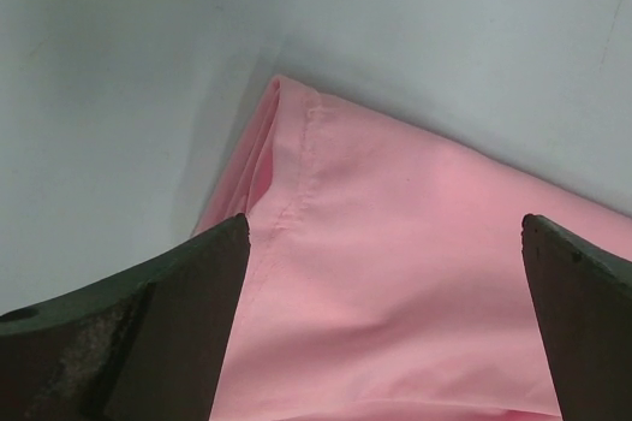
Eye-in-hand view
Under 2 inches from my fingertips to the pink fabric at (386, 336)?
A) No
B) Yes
A) No
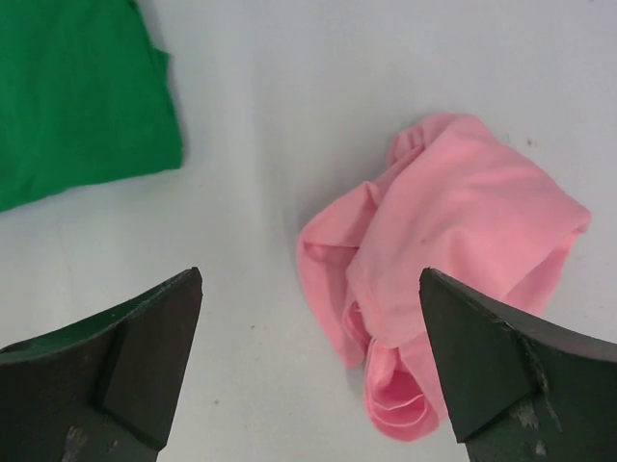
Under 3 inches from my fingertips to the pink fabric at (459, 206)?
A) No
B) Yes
A) No
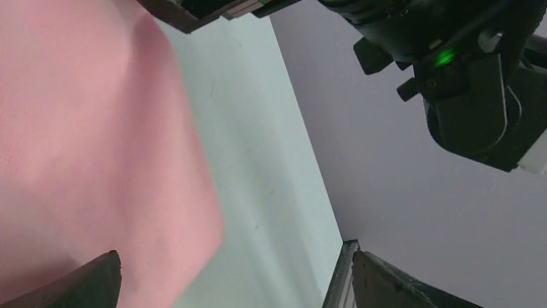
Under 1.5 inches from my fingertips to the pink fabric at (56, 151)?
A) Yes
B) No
B) No
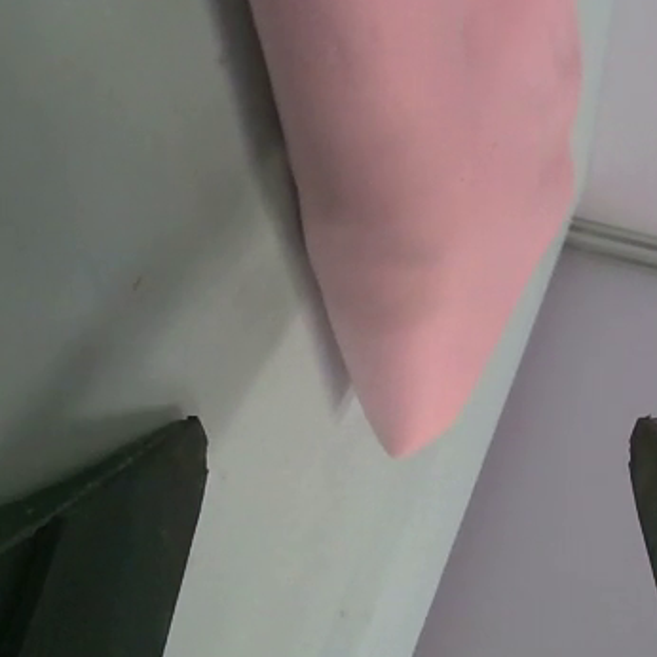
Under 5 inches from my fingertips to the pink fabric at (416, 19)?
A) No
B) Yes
B) Yes
